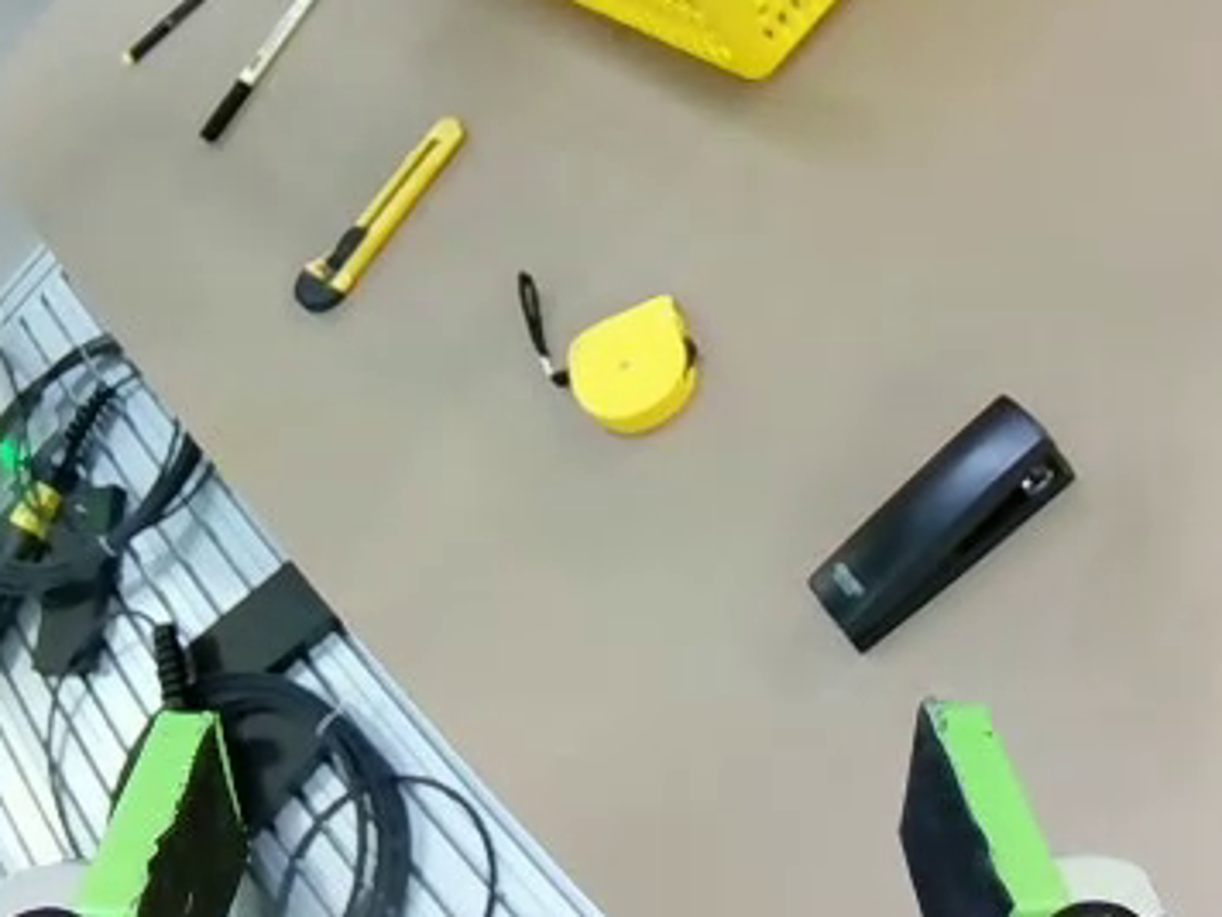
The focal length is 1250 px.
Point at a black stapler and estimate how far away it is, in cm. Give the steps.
Location: (1000, 468)
Endpoints: (828, 614), (1044, 433)
Apparent size = √((1044 − 828)² + (614 − 433)²) = 282 px
True size ≈ 11.2 cm
Distance from the camera = focal length × true size / apparent size = 1250 × 11.2 / 282 = 49.6 cm
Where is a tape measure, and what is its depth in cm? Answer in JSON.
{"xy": [633, 365], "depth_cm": 59.1}
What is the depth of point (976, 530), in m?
0.472
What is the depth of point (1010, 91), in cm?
60.1
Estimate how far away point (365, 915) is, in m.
0.679
